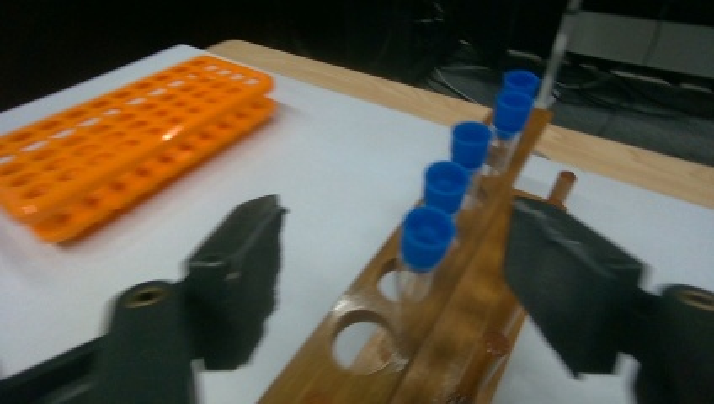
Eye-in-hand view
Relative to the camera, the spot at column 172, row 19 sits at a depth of 1211 mm.
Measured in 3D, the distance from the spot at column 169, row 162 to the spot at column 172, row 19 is 1147 mm.
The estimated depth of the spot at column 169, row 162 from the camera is 323 mm.
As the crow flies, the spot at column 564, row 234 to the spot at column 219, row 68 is 408 mm.
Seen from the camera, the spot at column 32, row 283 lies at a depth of 258 mm.
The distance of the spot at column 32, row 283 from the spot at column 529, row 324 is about 338 mm.
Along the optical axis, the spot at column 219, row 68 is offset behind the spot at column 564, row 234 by 325 mm.
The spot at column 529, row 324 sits 221 mm from the camera.
